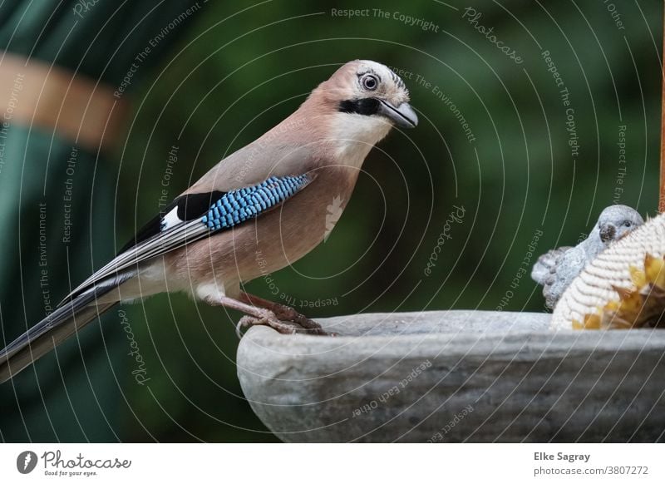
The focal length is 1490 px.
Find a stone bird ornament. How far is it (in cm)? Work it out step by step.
Pixel: (583, 252)
Edges: (542, 285), (632, 209)
Size in the image = √((632 - 542)² + (285 - 209)²) = 118 px
Actual size ≈ 7.8 cm
Depth = focal length × actual size / size in the image = 1490 × 7.8 / 118 = 98.5 cm
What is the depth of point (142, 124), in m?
0.996
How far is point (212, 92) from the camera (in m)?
1.015
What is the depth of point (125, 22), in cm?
99.9
